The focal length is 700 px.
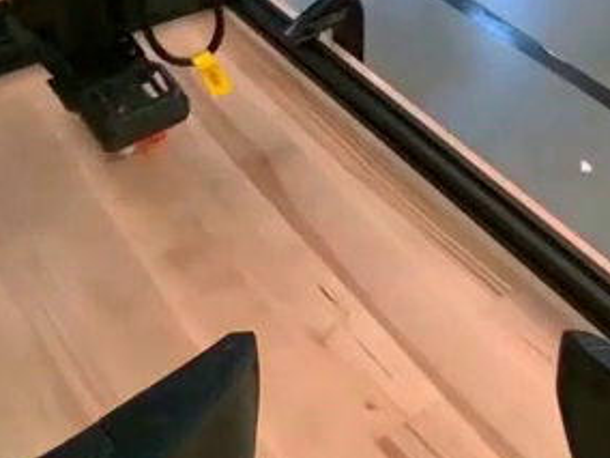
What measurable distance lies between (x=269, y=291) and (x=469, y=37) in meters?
1.984

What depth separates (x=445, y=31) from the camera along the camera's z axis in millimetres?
2223

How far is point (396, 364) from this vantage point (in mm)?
359

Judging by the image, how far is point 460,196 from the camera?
43.6 centimetres

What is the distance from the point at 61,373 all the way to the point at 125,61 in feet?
0.603

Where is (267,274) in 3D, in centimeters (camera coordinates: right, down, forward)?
(-2.1, 2.6, 40.5)

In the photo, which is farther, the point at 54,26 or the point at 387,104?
the point at 387,104

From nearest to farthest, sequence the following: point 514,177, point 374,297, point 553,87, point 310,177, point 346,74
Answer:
1. point 374,297
2. point 310,177
3. point 346,74
4. point 514,177
5. point 553,87

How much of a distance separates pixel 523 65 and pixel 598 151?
0.423 meters

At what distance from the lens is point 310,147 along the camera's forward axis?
1.581ft

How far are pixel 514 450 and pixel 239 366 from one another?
271mm

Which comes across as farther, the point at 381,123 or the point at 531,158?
the point at 531,158

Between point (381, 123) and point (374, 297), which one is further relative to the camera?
point (381, 123)

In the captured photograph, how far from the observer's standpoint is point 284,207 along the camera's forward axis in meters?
0.442

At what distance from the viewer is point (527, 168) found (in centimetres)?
175.3

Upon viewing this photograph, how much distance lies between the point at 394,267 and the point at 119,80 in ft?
0.631

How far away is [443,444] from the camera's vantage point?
328 millimetres

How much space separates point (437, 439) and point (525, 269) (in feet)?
0.405

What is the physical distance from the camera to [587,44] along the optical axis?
216.1cm

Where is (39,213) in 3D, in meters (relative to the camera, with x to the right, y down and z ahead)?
(-0.163, -0.009, 0.442)

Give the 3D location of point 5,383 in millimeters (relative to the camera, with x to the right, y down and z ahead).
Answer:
(-150, 78, 358)

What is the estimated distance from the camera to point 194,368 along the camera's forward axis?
0.300ft

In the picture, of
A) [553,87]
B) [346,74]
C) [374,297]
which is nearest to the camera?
[374,297]
